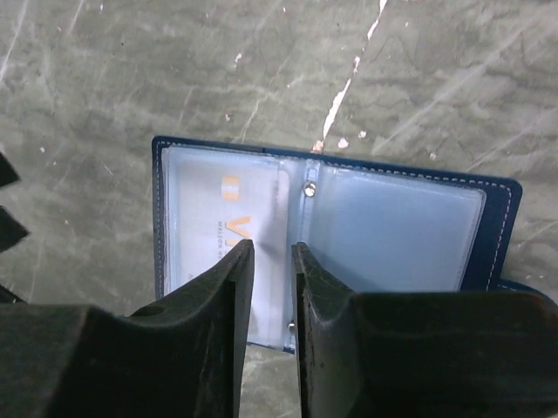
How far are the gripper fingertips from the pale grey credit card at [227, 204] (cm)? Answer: ~3.5 centimetres.
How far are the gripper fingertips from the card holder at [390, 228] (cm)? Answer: ~4.8 centimetres.
